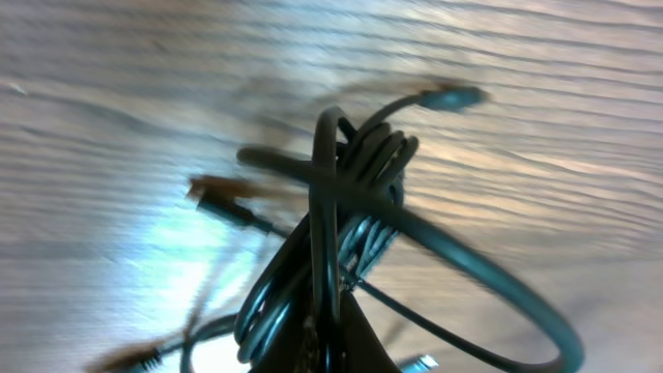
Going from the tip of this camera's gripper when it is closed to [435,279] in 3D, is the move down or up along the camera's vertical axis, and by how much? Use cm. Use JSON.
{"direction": "down", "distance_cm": 2.9}

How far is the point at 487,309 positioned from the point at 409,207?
0.134m

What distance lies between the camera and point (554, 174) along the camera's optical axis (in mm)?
208

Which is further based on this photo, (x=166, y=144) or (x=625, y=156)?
(x=625, y=156)

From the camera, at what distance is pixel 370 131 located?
159 mm

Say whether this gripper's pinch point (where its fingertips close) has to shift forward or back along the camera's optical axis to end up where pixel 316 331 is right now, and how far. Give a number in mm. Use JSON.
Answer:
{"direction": "back", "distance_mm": 23}

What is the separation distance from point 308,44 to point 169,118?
6.5cm

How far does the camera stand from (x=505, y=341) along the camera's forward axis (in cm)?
29.4

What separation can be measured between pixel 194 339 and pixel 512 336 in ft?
0.855

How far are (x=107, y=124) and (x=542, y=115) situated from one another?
0.212 m

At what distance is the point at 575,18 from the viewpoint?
16.0 centimetres

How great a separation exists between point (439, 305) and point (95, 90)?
239 mm

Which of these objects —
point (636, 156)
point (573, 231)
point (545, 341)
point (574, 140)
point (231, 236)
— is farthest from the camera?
point (545, 341)

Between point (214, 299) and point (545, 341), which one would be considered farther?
point (545, 341)

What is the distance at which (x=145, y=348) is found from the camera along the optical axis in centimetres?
19.5

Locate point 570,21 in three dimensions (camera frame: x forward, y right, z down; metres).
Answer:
(0.161, 0.115, -0.080)

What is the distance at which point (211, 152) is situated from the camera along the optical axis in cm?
14.9

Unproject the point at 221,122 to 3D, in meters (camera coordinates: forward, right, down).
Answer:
(0.144, -0.048, -0.027)

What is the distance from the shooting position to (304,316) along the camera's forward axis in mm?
74

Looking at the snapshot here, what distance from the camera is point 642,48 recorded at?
0.179 metres

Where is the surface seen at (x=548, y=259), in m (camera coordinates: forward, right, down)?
(0.250, 0.162, 0.054)

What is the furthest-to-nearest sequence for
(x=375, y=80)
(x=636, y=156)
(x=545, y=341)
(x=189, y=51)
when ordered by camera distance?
(x=545, y=341) → (x=636, y=156) → (x=375, y=80) → (x=189, y=51)

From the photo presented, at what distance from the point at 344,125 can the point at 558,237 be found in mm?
192

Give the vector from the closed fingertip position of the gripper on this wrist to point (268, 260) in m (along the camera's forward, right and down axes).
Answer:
(0.091, -0.034, 0.007)

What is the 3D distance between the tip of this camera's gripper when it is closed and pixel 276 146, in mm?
83

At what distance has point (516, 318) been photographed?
28.0 centimetres
